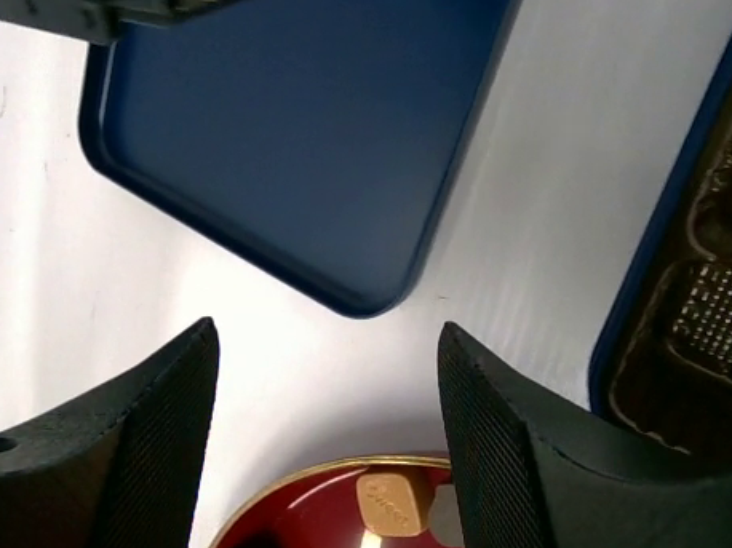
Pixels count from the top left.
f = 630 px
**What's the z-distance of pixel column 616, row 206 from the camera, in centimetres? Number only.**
18.4

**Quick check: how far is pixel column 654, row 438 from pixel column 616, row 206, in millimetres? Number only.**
71

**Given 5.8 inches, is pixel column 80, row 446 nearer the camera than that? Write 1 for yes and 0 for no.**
1

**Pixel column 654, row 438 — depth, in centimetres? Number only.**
14.2

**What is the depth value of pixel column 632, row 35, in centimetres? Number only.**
17.4

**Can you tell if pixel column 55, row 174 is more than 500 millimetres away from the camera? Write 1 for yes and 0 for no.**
0

